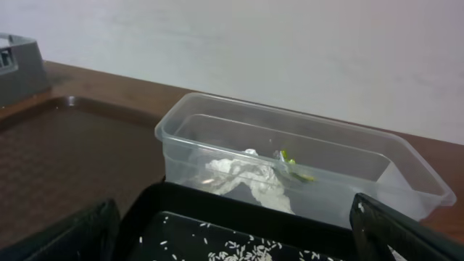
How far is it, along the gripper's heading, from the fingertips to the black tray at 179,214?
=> about 5.6in
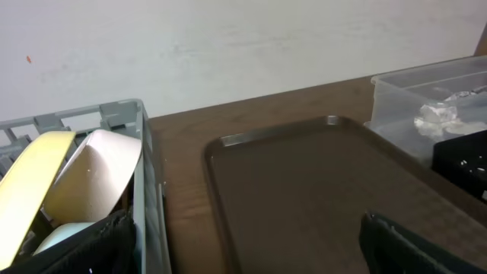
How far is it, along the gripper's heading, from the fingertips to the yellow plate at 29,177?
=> about 2.0in
